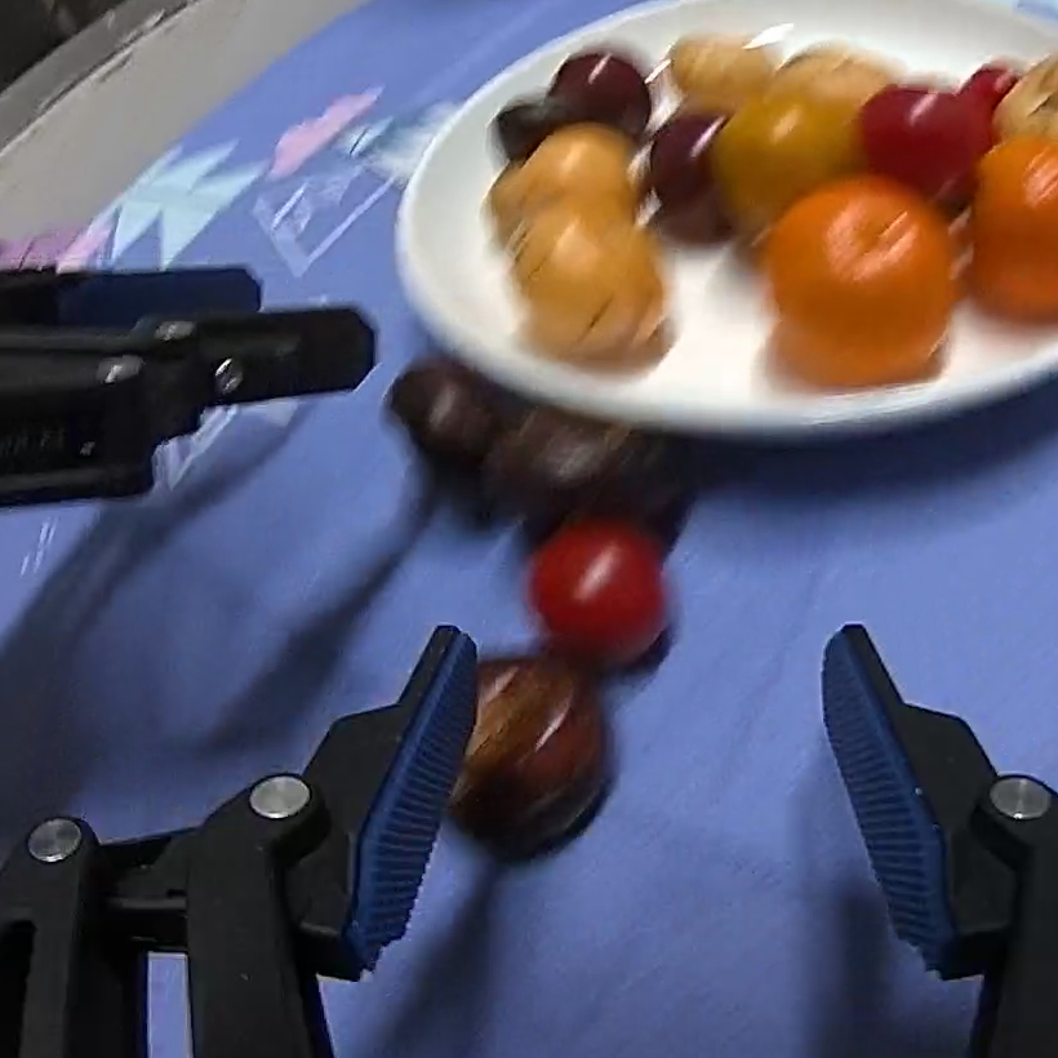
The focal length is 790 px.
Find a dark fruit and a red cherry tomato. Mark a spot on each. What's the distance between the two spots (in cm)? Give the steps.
Dark fruit: pixel (598, 84), depth ~ 26.7 cm
Red cherry tomato: pixel (598, 574), depth ~ 15.4 cm
Difference across the image ~ 15.8 cm
Depth difference = 26.7 - 15.4 = 11.3 cm
Straight-line distance = sqrt(difference across the image**2 + depth difference**2) = sqrt(15.8**2 + 11.3**2) = 19.4 cm
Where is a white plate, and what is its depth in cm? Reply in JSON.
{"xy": [448, 265], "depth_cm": 23.8}
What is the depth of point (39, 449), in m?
0.094
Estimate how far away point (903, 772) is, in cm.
7.8
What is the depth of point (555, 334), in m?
0.199
